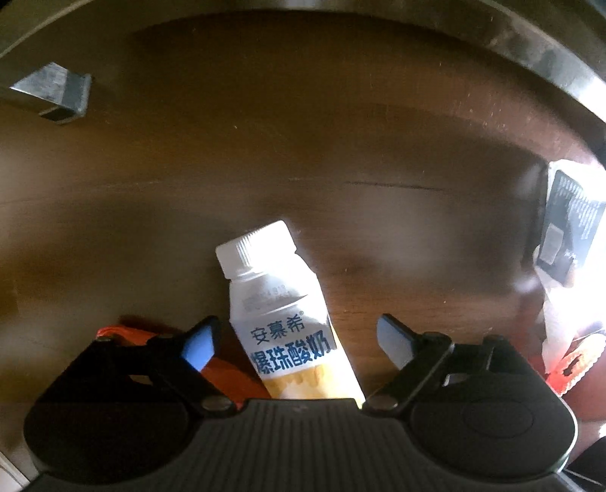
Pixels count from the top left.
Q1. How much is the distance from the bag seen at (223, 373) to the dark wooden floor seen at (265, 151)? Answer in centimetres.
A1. 14.6

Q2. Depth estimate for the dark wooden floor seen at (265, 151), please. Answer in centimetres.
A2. 16.7

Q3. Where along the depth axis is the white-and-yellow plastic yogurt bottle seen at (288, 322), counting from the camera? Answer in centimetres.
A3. 13.0

